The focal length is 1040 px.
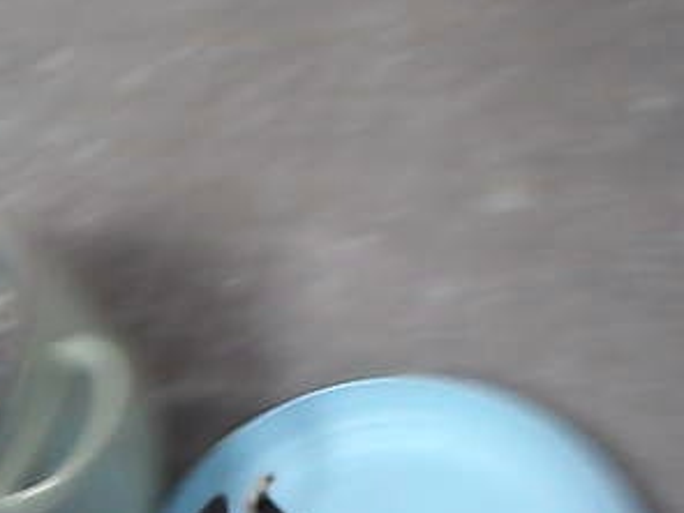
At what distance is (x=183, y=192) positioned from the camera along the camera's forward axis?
60.1 cm

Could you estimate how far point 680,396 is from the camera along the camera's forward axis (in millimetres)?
428

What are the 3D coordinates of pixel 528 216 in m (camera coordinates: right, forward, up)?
(0.089, 0.513, 0.019)

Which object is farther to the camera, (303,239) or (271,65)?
(271,65)

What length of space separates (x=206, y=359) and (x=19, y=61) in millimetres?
352

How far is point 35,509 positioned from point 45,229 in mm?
306

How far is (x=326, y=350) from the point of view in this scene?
1.622 feet

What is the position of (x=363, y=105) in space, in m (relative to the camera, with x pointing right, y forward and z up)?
(0.012, 0.605, 0.086)

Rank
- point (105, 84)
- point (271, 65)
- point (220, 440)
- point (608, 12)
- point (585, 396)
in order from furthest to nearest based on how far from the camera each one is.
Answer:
1. point (105, 84)
2. point (271, 65)
3. point (608, 12)
4. point (220, 440)
5. point (585, 396)

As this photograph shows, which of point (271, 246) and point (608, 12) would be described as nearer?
point (271, 246)

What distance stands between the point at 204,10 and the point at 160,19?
3.3 centimetres

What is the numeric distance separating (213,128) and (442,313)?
216 millimetres

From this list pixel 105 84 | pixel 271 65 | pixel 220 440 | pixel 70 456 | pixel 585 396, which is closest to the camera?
pixel 70 456

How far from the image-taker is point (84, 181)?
25.04 inches

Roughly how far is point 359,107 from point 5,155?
0.245m

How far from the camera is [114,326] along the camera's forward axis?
1.789 ft

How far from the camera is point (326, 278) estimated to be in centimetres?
52.5

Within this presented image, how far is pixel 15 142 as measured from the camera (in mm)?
687

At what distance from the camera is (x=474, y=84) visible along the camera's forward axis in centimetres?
58.7

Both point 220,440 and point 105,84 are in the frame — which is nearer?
point 220,440

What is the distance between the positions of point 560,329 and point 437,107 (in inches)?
6.67

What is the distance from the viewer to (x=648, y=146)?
520 mm

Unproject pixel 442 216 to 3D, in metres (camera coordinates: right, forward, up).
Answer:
(0.050, 0.530, 0.020)
